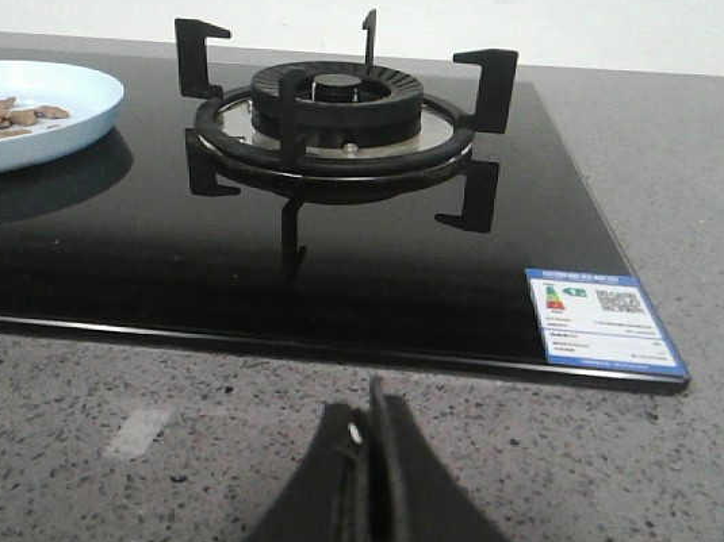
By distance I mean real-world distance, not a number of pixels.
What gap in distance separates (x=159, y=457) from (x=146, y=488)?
1.1cm

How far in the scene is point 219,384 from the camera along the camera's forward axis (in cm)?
22.1

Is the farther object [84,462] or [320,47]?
[320,47]

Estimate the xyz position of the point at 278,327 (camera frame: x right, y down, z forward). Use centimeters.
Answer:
(-3.1, 2.1, 24.2)

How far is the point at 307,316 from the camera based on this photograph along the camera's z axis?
0.817 feet

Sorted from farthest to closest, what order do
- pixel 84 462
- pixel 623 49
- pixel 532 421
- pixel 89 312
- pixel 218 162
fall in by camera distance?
pixel 623 49
pixel 218 162
pixel 89 312
pixel 532 421
pixel 84 462

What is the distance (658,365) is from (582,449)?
0.162 ft

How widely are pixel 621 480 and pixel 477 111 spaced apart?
270 millimetres

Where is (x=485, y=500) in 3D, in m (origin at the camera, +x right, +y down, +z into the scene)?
(0.034, 0.063, 0.185)

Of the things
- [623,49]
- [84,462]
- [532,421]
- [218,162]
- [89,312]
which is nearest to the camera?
[84,462]

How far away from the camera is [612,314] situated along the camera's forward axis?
0.851 ft

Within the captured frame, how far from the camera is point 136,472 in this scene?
187 mm

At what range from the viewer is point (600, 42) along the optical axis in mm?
670

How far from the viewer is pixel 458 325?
0.25 m

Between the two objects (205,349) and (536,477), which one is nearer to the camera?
(536,477)

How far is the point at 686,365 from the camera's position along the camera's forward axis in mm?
245

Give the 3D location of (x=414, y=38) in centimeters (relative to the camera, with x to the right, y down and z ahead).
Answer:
(5.3, -23.6, 67.9)

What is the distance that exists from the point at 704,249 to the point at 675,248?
0.01 meters

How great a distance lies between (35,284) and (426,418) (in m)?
0.16

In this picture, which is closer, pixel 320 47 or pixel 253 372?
pixel 253 372

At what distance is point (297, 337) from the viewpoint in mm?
238

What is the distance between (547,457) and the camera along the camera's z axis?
7.86 inches

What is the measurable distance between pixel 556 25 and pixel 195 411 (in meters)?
0.59
